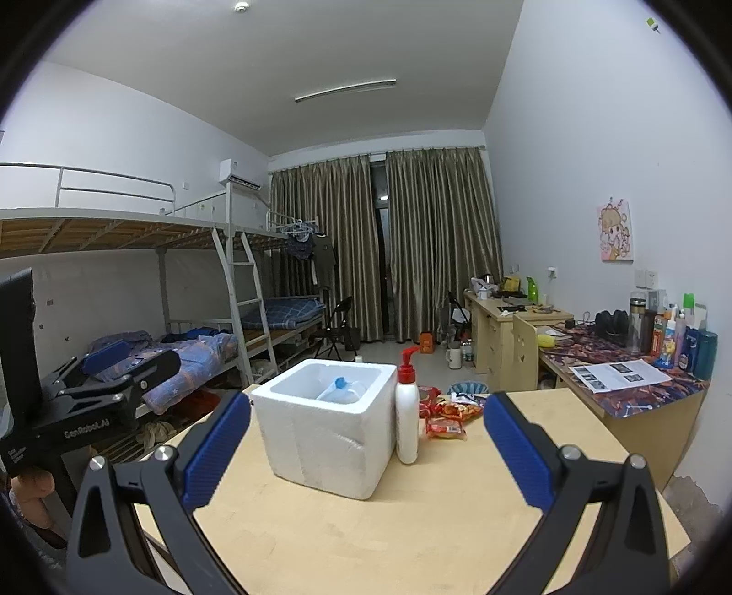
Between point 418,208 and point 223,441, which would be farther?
point 418,208

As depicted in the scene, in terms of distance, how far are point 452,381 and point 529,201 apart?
73.81 inches

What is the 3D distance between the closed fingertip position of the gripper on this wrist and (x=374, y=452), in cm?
28.3

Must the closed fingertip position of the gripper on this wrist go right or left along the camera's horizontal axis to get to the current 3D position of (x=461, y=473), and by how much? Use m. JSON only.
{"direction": "right", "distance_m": 0.156}

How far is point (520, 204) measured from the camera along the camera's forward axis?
2413 millimetres

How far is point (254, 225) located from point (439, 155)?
2877 mm

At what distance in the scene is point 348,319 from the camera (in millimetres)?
3922

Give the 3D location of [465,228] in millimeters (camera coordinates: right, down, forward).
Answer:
(1350, -1138, 3534)

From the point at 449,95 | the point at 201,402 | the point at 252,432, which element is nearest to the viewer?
the point at 252,432

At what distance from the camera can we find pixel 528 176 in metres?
2.06

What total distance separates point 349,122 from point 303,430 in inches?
156.59

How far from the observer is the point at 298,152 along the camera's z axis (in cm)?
391.5

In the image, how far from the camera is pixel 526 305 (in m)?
2.02

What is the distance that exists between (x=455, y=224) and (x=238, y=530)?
152.36 inches

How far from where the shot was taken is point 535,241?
217.5 centimetres

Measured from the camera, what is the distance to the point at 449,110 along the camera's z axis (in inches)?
112.49

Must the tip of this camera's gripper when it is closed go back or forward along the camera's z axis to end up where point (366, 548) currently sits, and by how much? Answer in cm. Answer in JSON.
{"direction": "forward", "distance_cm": 12.6}

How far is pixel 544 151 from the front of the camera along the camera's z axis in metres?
1.61

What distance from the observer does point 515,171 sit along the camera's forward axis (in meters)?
2.37

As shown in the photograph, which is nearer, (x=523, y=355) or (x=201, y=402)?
(x=523, y=355)

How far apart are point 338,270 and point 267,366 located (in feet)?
6.45

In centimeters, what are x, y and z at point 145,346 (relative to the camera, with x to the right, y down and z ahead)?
(-170.2, 26.8, 166.2)

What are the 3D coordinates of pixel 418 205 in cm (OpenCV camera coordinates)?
(72.8, -145.9, 360.7)

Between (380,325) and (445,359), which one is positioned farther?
(380,325)

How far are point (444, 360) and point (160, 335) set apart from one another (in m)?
3.04

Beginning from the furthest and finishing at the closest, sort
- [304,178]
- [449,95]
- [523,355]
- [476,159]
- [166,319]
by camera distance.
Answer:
[304,178], [476,159], [449,95], [166,319], [523,355]

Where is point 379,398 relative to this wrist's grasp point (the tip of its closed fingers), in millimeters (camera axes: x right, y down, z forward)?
(18, 83, 245)
